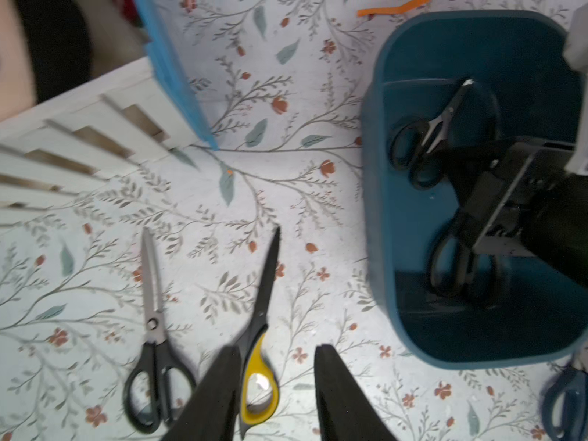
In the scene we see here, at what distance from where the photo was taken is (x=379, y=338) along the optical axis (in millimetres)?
242

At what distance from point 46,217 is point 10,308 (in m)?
0.08

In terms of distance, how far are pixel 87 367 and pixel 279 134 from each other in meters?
0.27

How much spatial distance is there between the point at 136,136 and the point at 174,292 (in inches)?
5.24

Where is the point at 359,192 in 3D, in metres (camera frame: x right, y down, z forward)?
(0.064, -0.026, 0.246)

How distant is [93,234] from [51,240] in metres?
0.04

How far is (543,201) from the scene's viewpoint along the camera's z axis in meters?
0.16

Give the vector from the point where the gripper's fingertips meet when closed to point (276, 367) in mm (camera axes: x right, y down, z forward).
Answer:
(-14, 81, 140)

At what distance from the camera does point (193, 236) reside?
234 mm

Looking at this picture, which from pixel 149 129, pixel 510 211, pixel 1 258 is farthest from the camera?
pixel 1 258

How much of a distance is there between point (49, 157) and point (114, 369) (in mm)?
179

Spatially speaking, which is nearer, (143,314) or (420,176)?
(143,314)

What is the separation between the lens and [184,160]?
0.23 metres

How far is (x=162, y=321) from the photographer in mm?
223

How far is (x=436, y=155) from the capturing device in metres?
0.25

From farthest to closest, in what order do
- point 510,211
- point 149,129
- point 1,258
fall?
point 1,258 > point 149,129 > point 510,211

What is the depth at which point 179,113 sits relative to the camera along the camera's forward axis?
0.583 ft

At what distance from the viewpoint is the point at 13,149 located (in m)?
0.14

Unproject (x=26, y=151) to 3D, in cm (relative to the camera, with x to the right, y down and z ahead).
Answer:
(-16.3, -4.0, 14.4)

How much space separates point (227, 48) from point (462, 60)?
0.729 feet

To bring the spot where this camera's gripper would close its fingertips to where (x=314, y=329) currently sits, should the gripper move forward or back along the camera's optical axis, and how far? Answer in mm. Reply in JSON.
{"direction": "forward", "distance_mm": 144}

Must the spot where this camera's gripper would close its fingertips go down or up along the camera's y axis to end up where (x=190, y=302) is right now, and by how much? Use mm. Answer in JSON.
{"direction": "down", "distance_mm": 23}

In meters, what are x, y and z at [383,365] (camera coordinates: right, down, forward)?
(0.085, 0.130, 0.240)

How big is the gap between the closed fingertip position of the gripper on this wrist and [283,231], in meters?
0.15

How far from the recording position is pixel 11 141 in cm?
13.3

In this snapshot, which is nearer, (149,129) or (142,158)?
(149,129)

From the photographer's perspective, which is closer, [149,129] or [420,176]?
[149,129]
